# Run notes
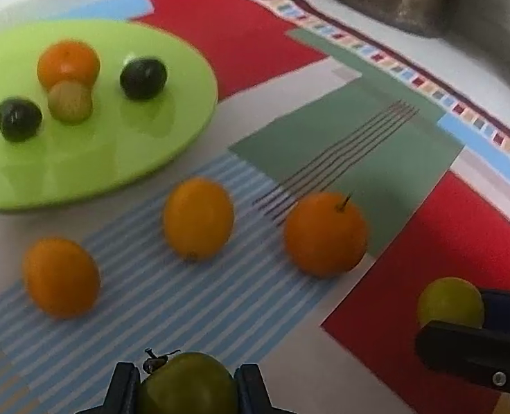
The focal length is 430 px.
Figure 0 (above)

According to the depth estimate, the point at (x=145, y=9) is 37 centimeters from the camera.
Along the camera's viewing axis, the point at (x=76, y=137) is 23 centimeters out.
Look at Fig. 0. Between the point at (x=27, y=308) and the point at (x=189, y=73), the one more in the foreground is the point at (x=27, y=308).
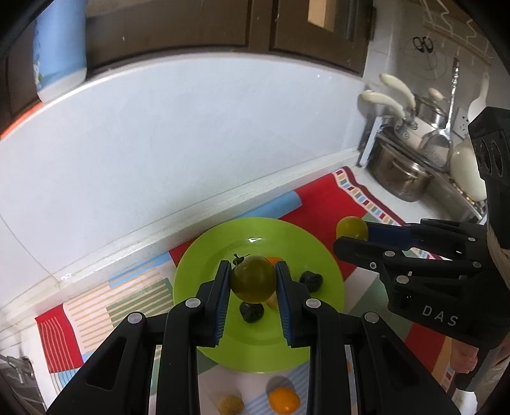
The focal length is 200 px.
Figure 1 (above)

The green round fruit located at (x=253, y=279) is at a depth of 10 centimeters.
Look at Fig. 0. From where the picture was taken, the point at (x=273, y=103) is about 30 centimeters away.
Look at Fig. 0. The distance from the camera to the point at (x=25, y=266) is 15 centimeters.
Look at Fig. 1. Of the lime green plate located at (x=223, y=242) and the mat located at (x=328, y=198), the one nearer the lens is the lime green plate.
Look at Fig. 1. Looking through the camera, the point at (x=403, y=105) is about 33 centimeters away.
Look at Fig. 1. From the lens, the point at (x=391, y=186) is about 42 centimeters away.
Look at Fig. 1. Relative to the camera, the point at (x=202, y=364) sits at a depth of 17 centimeters.
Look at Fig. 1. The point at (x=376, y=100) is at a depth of 30 centimeters.
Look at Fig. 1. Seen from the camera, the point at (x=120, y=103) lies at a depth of 12 centimeters.
